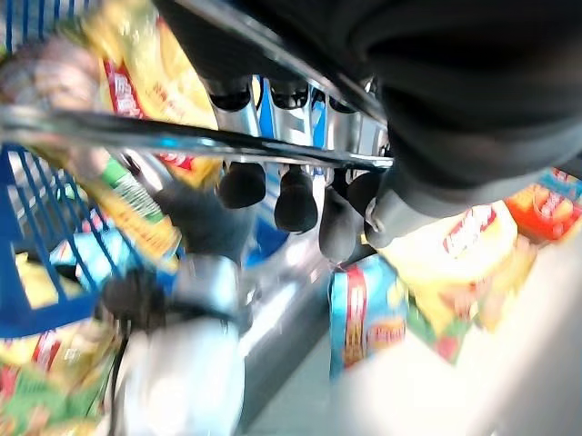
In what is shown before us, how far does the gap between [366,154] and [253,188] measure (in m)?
0.052

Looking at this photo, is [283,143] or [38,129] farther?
[283,143]

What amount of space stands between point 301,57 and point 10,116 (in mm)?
65

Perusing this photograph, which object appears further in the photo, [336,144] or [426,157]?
[336,144]

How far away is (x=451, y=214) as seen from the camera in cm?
8.3

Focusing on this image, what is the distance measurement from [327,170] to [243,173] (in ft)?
0.130

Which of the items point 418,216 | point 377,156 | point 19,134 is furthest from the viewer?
point 377,156

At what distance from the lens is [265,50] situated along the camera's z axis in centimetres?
6.7

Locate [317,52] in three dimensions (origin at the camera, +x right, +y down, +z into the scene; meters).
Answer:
(0.005, -0.043, 0.067)

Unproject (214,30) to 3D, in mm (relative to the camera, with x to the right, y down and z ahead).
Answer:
(-20, -50, 70)

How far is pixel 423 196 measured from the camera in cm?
7.8

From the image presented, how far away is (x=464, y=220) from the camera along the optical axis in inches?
16.66

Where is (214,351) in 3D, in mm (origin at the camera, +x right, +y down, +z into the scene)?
(-53, 75, 182)

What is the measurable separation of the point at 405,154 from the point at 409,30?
0.027m

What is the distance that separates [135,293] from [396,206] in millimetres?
200

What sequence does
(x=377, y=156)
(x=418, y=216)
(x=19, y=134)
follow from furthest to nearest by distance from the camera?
(x=377, y=156) > (x=418, y=216) > (x=19, y=134)

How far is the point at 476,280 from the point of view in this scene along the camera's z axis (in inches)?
17.33

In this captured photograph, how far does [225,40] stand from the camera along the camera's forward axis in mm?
74

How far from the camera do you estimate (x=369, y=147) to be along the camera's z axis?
129mm

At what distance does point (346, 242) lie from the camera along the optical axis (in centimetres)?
13.4

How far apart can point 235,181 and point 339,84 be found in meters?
0.061

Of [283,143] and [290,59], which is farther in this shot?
[283,143]

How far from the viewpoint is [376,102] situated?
93mm
